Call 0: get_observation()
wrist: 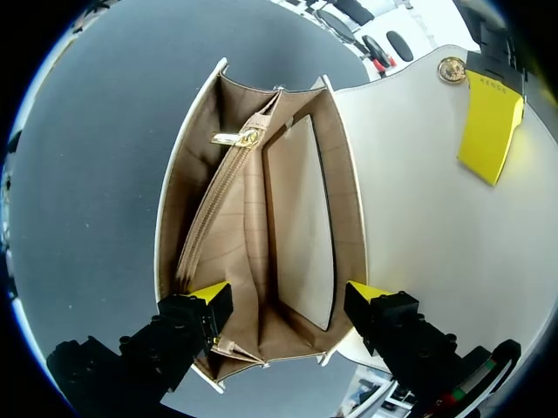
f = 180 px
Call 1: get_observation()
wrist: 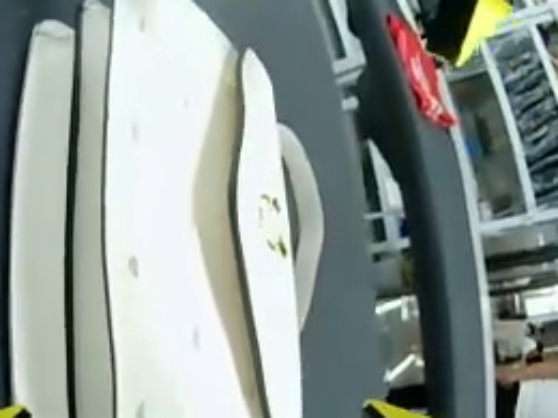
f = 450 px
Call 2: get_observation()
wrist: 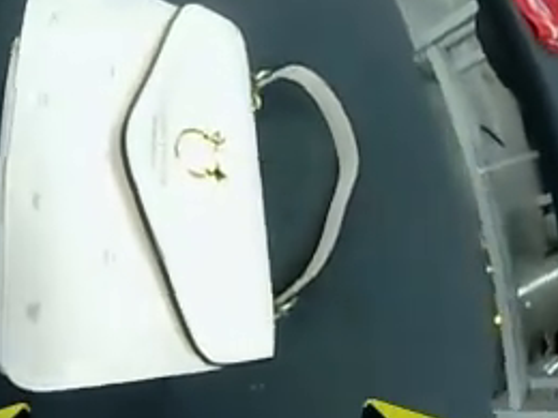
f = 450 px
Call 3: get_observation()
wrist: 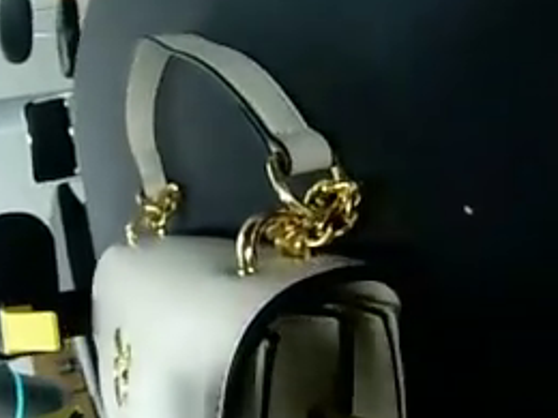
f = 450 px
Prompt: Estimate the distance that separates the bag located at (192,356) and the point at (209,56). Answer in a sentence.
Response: The distance is about 10.5 cm.

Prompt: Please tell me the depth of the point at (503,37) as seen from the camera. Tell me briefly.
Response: 7.8 cm or so.

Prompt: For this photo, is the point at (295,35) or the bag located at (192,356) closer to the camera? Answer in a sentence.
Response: That's the bag located at (192,356).

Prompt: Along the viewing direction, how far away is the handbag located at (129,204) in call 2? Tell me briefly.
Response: Roughly 18.5 cm.

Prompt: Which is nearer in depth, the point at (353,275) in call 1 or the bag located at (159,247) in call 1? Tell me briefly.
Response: The bag located at (159,247) in call 1, I think.

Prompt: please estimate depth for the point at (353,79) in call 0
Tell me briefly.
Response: About 33.9 cm from the camera.

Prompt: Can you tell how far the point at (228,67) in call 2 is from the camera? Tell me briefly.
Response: Around 24.1 cm.

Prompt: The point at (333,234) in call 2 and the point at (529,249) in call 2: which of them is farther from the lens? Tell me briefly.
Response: The point at (529,249) in call 2, I'd say.

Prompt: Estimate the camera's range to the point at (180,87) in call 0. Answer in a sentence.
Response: The camera is 14.2 cm from the point at (180,87) in call 0.

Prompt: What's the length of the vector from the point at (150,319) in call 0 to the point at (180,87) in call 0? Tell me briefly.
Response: Around 25.1 cm.

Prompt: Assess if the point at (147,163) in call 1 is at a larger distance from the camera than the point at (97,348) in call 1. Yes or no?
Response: Yes

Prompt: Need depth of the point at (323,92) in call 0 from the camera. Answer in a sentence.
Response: It's about 11.1 cm away.

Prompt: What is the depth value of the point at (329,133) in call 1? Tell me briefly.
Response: Maybe 47.3 cm.

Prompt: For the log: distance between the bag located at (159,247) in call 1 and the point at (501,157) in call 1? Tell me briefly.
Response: Around 308.0 cm, point to point.

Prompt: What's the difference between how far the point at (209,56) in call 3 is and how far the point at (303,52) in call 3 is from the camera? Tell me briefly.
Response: Roughly 2.3 cm farther from the camera.

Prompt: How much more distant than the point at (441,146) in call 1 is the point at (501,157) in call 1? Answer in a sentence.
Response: The point at (501,157) in call 1 sits 155.5 cm further back.

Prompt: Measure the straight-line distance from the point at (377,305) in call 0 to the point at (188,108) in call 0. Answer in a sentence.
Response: I'd say 23.1 cm.

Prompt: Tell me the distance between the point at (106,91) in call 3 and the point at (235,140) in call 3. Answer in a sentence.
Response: That's roughly 26.2 cm.

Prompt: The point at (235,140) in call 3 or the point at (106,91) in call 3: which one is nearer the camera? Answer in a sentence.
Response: It looks like the point at (235,140) in call 3 is nearer.

